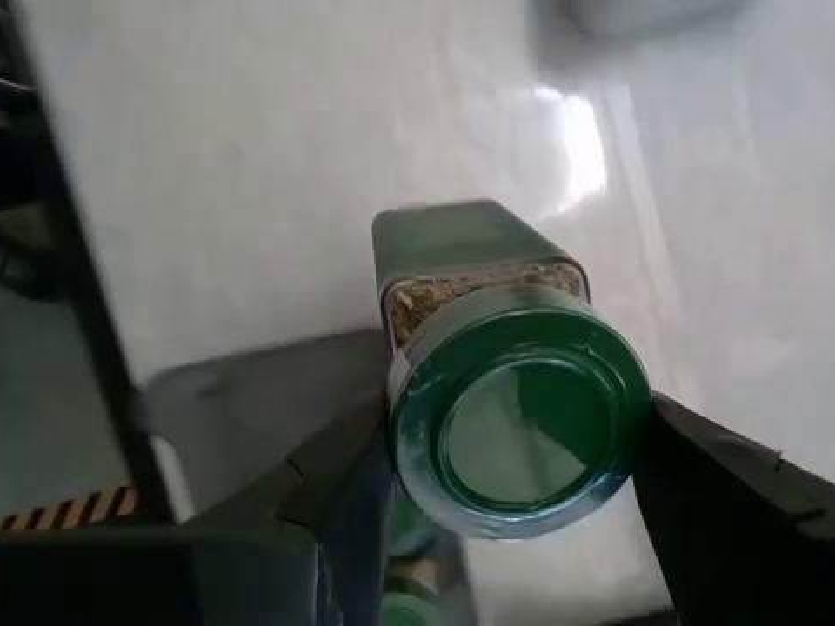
- For the fingers to point straight at the green round-capped spice jar at [489, 331], how much horizontal and vertical travel is needed? A rough figure will do.
- The in-plane displacement between the gripper axis and the green round-capped spice jar at [489, 331] amounts to 1 cm left and 2 cm up.
- Say the depth of the green round-capped spice jar at [489, 331]. A rough figure will do.
- Seen from the camera, the green round-capped spice jar at [489, 331] lies at a depth of 9 cm.
